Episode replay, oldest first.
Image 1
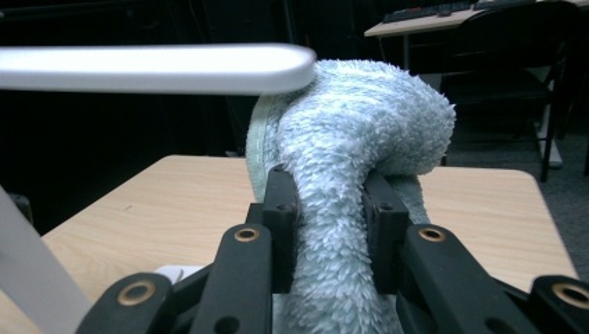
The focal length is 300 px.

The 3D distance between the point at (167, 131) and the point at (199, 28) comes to 57 centimetres.
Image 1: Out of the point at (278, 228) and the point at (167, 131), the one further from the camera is the point at (167, 131).
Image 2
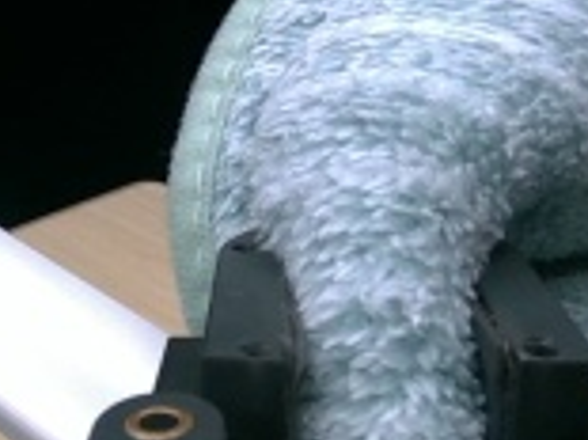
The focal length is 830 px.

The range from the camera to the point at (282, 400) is 7 centimetres.
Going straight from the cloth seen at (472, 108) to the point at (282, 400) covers 4 centimetres.
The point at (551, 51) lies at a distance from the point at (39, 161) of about 154 centimetres.
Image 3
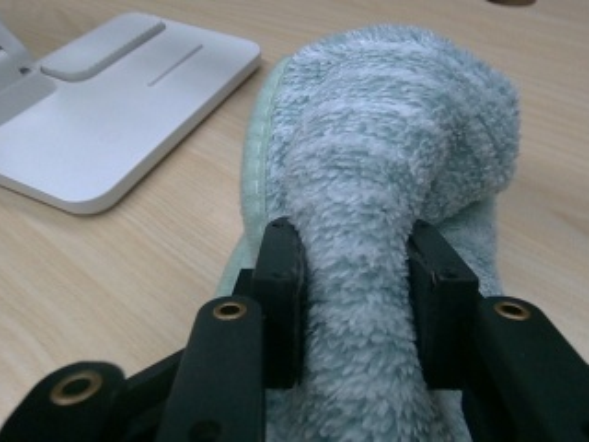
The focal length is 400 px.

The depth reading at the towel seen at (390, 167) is 9 centimetres.
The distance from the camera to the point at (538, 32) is 31 centimetres.
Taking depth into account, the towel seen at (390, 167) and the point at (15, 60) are 23 centimetres apart.
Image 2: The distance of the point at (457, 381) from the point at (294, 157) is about 3 centimetres.
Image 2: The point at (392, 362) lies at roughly 8 centimetres from the camera.
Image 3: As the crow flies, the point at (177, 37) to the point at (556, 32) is 29 centimetres.
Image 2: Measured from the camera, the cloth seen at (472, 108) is 9 centimetres away.
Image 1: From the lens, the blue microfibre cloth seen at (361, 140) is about 9 centimetres away.
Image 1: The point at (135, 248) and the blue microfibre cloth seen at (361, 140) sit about 50 centimetres from each other.
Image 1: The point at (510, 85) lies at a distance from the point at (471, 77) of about 22 centimetres.
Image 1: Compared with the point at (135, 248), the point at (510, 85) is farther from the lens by 87 centimetres.
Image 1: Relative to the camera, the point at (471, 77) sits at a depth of 154 centimetres.
